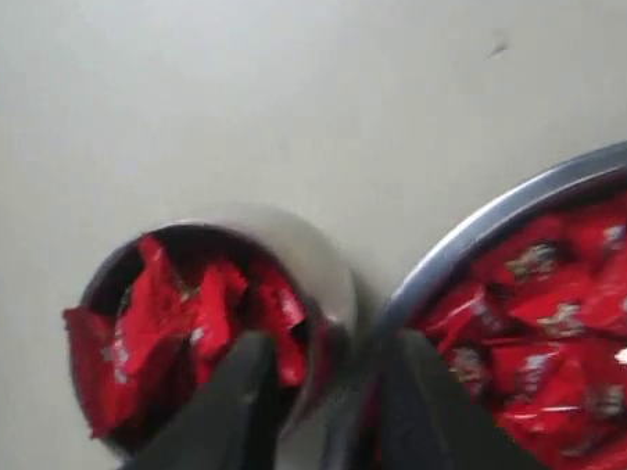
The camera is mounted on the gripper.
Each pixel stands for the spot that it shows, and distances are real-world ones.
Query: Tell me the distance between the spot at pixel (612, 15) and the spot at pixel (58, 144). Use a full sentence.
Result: The spot at pixel (612, 15) and the spot at pixel (58, 144) are 8 inches apart.
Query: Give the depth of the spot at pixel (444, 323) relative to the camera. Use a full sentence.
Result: The photo places the spot at pixel (444, 323) at a depth of 9 inches.
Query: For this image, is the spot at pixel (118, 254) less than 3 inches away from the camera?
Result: No.
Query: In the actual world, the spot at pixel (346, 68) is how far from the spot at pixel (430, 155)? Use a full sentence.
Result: The spot at pixel (346, 68) and the spot at pixel (430, 155) sit about 2 inches from each other.
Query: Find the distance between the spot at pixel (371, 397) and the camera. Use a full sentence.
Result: The camera depth at the spot at pixel (371, 397) is 9 inches.
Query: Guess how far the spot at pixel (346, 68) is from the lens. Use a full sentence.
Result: The photo places the spot at pixel (346, 68) at a depth of 10 inches.
